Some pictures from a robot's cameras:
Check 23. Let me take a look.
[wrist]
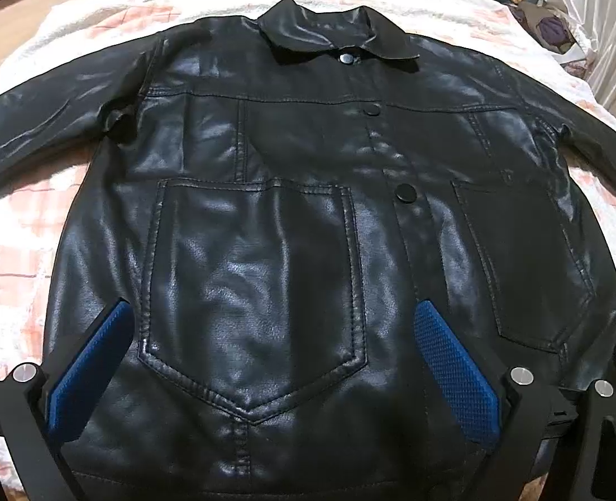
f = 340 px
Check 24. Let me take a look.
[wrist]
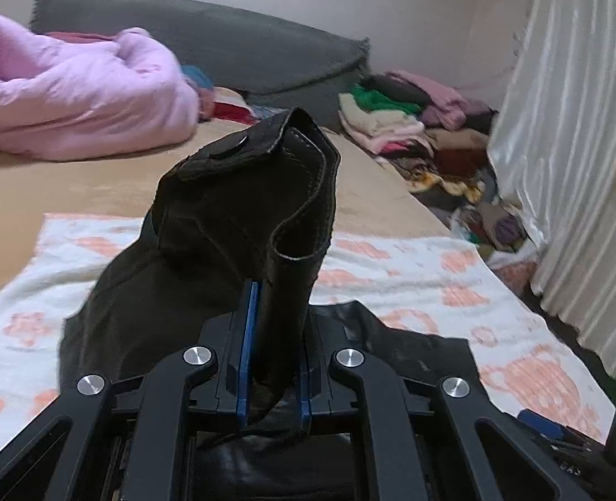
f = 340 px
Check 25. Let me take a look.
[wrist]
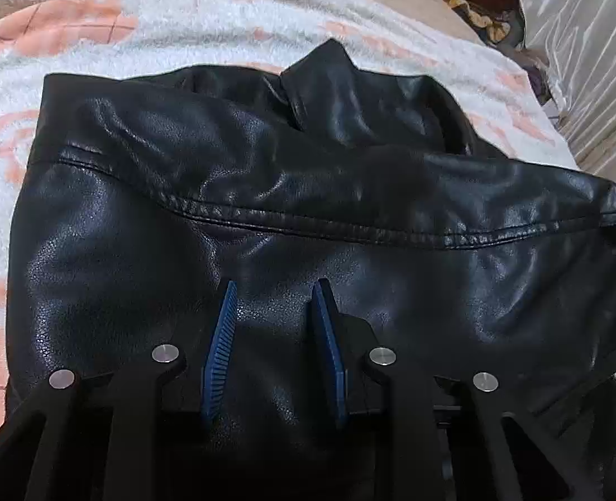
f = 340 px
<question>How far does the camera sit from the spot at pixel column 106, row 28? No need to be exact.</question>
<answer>18 cm</answer>
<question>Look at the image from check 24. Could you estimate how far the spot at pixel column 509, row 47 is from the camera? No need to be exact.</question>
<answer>177 cm</answer>
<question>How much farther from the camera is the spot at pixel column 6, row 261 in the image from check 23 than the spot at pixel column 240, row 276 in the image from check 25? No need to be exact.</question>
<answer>5 cm</answer>
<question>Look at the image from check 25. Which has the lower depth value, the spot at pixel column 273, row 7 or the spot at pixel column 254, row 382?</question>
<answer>The spot at pixel column 254, row 382</answer>
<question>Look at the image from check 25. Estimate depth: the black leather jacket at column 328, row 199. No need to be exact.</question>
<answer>14 cm</answer>
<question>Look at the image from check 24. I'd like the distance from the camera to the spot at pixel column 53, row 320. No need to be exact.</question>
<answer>33 cm</answer>
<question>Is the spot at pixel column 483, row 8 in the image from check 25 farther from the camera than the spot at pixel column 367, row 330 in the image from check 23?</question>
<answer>Yes</answer>
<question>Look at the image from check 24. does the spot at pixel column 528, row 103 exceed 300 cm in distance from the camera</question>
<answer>No</answer>
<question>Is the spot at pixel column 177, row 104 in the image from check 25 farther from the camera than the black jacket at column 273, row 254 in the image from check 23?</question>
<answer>No</answer>
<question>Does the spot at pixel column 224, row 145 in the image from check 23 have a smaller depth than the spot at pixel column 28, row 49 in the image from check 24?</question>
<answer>Yes</answer>
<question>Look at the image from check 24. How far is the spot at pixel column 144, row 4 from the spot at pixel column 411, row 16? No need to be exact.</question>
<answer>181 cm</answer>
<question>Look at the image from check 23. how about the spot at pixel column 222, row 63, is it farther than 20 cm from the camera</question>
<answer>Yes</answer>
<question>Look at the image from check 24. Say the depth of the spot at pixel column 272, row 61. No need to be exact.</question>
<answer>181 cm</answer>
